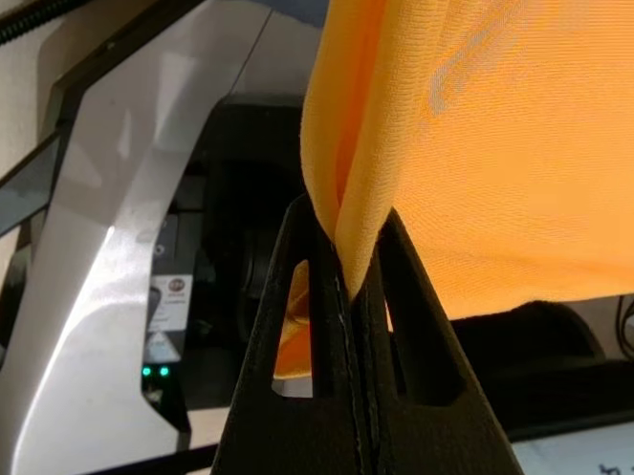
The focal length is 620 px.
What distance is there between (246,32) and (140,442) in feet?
1.26

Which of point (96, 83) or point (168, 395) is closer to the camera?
point (96, 83)

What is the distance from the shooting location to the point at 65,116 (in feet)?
1.45

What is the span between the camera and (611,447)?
0.28 m

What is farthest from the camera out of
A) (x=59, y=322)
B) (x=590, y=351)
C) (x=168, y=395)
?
(x=168, y=395)

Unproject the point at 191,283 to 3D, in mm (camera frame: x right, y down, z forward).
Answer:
(-114, 42, 562)

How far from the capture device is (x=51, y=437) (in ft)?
1.75

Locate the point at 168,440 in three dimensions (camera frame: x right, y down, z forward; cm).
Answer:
(-14.2, 19.4, 59.0)

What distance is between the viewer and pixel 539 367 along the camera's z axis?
1.145 feet

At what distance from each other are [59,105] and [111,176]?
2.46 inches

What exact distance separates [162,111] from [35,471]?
1.128 ft

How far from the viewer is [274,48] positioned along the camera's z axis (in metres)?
0.44

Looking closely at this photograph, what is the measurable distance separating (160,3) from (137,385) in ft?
1.05

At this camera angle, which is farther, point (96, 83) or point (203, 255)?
point (203, 255)

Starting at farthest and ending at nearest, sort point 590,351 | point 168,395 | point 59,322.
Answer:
point 168,395, point 59,322, point 590,351

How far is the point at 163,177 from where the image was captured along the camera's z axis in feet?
1.50

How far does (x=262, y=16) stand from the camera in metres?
0.43

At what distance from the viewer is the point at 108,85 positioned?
1.403 ft

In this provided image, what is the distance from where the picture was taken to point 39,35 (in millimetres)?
595

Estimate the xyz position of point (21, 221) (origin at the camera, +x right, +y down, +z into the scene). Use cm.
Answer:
(-22.5, -1.2, 46.2)

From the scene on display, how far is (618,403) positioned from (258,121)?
0.30m

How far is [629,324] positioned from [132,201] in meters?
1.04
